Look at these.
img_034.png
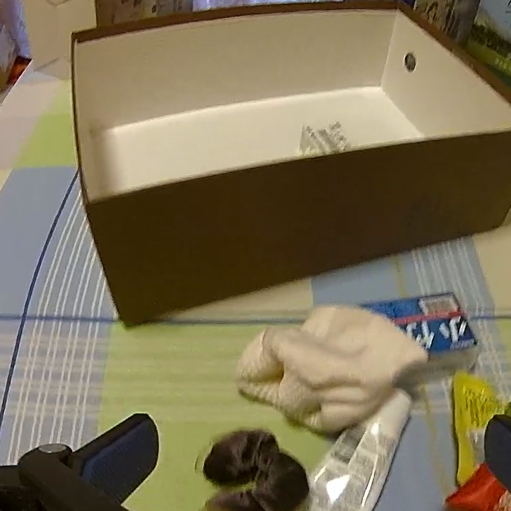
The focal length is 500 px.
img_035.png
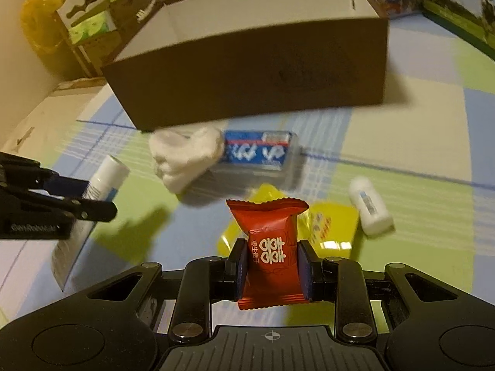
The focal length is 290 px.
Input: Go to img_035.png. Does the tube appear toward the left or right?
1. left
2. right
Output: 1
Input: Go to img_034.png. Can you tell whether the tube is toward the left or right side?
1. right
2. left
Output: 1
